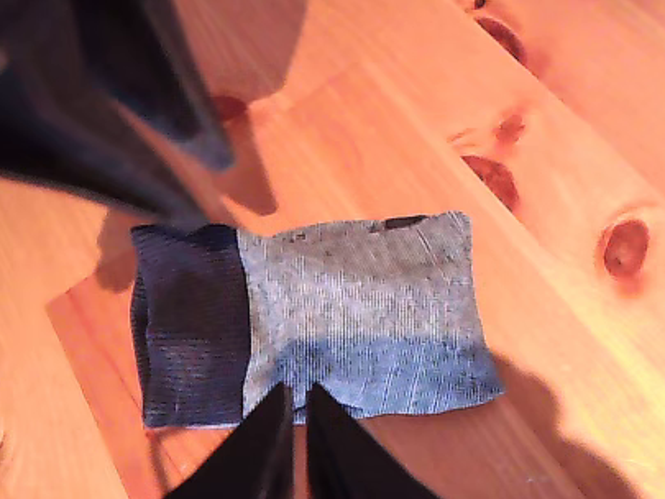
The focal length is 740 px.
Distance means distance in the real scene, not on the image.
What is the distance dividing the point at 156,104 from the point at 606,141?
0.590 ft

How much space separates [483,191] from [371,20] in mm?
107

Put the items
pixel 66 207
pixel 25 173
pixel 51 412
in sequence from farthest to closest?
pixel 66 207 > pixel 51 412 > pixel 25 173

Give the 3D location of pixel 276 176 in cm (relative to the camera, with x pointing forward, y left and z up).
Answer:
(33.2, 2.5, 3.3)

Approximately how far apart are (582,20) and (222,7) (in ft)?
0.567

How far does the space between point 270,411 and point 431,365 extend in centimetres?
14.9

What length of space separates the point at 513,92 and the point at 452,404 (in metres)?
0.139

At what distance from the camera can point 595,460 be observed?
26.0cm

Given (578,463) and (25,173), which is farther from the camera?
(578,463)

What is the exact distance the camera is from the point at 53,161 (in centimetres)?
20.6

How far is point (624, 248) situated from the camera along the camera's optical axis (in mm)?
287

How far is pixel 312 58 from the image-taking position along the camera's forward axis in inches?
13.96

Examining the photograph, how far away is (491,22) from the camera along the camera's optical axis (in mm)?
341

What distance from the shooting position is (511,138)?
315mm

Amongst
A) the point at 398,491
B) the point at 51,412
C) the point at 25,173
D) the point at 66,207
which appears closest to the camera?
the point at 398,491

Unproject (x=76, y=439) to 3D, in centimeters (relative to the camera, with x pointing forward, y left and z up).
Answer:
(30.1, 10.5, -7.8)

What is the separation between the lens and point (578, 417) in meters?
0.266

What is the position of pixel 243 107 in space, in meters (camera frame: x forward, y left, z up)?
(0.352, 0.042, 0.068)

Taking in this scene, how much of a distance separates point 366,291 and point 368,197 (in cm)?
7.4

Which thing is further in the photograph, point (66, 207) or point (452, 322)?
point (66, 207)

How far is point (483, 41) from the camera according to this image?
33.8 cm

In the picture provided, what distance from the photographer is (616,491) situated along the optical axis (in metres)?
0.255

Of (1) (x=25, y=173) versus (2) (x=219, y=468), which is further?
(1) (x=25, y=173)
